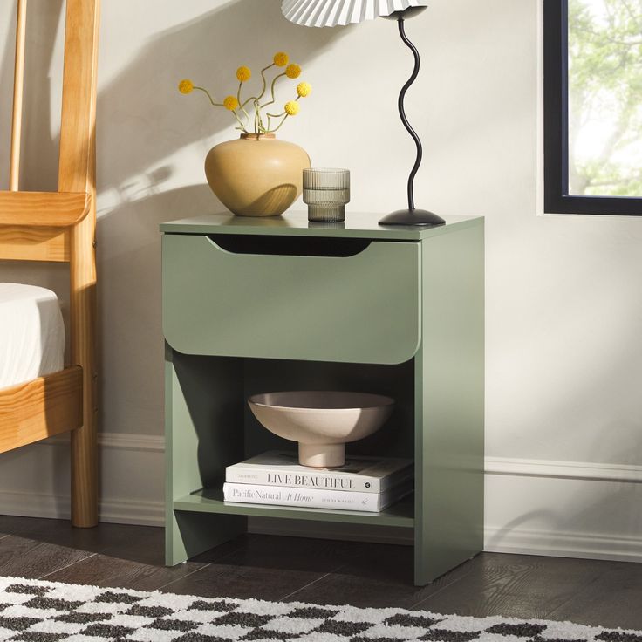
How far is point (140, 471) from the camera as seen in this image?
499 cm

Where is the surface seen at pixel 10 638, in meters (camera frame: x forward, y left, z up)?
(3.41, 0.51, -0.53)

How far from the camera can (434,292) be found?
12.8ft

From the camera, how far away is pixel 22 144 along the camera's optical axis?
5035 millimetres

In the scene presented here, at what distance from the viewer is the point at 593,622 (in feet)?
11.9

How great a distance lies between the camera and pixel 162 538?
15.5 ft

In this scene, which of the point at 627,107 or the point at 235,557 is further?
the point at 627,107

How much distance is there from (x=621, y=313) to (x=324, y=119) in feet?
2.70

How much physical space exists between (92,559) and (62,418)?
0.45 m

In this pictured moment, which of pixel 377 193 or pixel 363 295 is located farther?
pixel 377 193

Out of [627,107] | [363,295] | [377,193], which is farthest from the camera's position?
[627,107]

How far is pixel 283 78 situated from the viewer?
184 inches

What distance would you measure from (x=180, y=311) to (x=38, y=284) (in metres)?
1.13

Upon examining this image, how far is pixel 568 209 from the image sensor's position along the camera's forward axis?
4380mm

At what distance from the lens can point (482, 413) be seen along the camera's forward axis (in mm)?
4478

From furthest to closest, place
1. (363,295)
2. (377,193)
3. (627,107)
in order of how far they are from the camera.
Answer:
(627,107), (377,193), (363,295)

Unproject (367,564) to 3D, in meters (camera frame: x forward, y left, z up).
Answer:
(4.31, -0.10, -0.51)

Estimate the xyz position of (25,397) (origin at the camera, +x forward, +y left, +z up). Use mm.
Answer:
(4433, 636, -164)

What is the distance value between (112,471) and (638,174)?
325cm

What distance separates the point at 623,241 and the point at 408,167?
1.74 ft

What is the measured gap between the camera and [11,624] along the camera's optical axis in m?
3.53

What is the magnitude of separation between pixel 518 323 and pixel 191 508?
83cm
